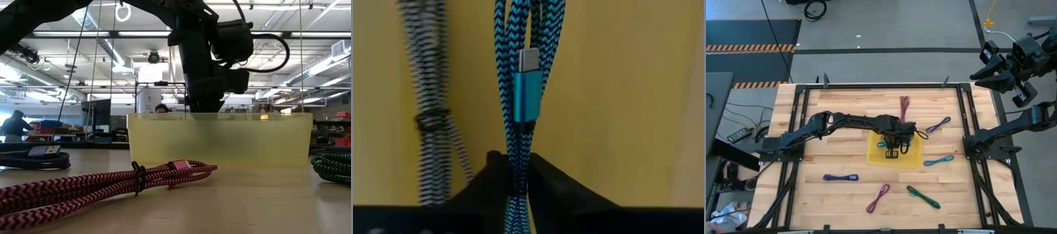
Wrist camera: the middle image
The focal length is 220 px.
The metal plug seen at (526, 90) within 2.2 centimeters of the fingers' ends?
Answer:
No
